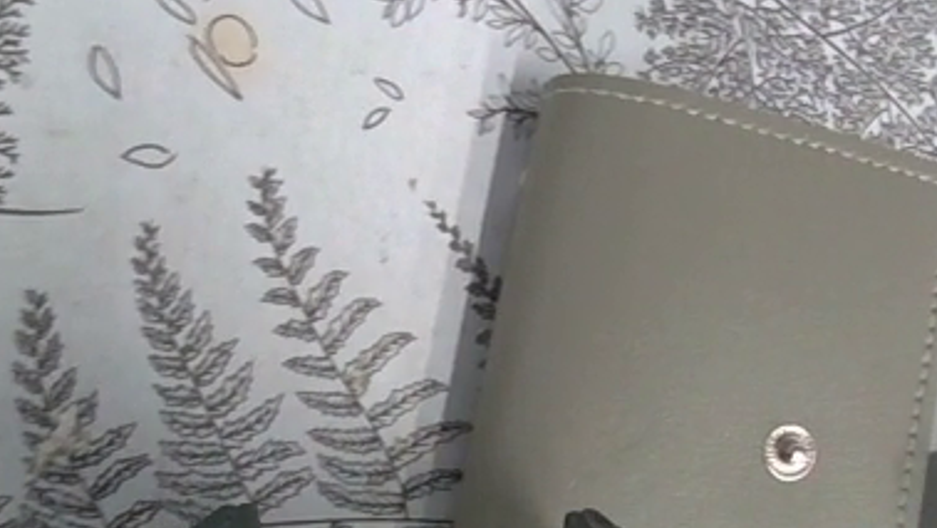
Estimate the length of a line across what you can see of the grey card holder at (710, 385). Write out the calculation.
Physical size ≈ 7.6 cm
Edges: (479, 398), (925, 481)
Size in the image = √((925 − 479)² + (481 − 398)²) = 454 px
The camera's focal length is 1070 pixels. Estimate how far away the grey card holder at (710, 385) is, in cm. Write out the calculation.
Distance from the camera = focal length × physical size ÷ size in the image = 1070 × 7.6 ÷ 454 = 17.9 cm
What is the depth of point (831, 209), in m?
0.172
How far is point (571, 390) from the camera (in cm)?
16.2
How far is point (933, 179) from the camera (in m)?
0.178
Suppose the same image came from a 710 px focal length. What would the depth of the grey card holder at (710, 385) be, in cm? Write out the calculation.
Distance from the camera = focal length × physical size ÷ size in the image = 710 × 7.6 ÷ 454 = 11.9 cm
